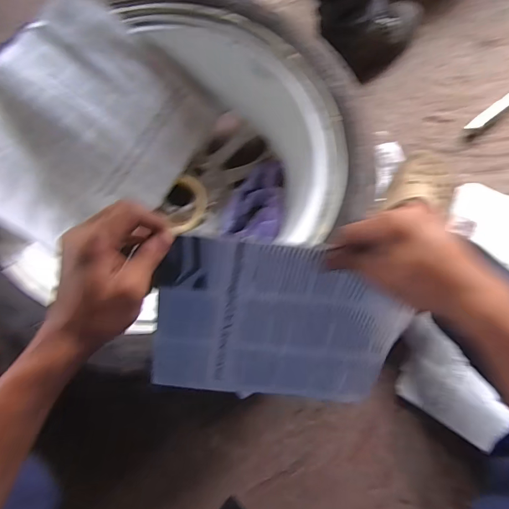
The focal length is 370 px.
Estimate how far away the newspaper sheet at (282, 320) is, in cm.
33.4
